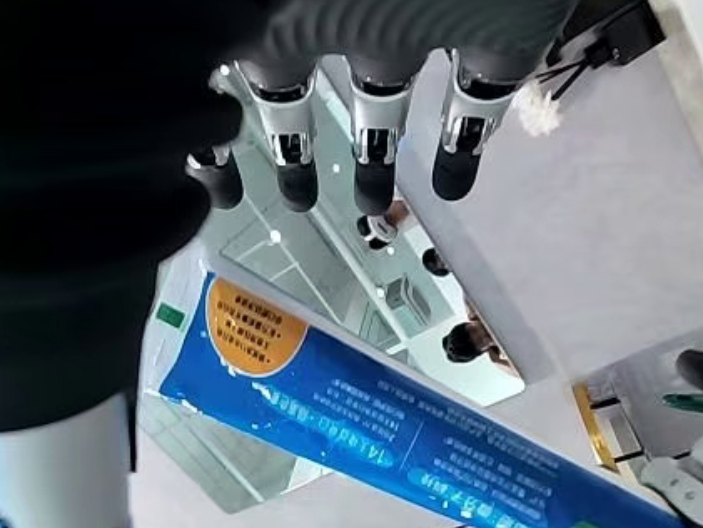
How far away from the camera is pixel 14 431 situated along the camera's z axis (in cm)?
5.8

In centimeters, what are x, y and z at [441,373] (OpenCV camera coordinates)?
(13.6, 16.5, 78.3)

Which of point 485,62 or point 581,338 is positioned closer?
point 485,62

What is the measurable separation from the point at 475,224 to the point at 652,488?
1.625 ft

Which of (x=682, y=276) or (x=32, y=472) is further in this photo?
(x=682, y=276)

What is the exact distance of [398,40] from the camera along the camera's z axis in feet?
0.297

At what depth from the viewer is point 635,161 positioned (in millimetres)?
613

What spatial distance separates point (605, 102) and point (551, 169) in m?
0.083

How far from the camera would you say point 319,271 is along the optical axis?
0.744 m

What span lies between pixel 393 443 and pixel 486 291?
56.0cm

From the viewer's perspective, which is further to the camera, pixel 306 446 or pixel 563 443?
pixel 563 443

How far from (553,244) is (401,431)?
21.52 inches

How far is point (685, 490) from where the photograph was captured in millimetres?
200

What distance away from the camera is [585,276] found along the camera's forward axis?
68.0 centimetres

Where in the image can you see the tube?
[445, 468]

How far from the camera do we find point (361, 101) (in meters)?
0.159

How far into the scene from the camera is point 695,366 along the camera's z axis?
221mm

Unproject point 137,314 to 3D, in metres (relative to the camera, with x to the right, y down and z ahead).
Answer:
(-0.026, 0.006, 0.063)
